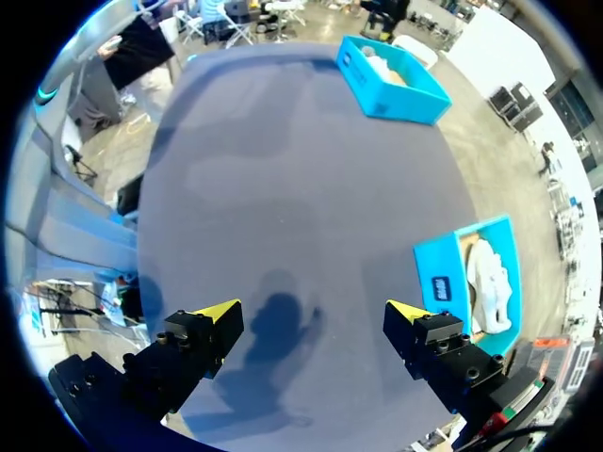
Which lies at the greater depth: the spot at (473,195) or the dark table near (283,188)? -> The spot at (473,195).
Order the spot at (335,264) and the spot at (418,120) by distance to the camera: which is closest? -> The spot at (335,264).
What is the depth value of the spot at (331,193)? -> Roughly 42.8 cm.
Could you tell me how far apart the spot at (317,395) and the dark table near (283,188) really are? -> Roughly 45.5 cm.
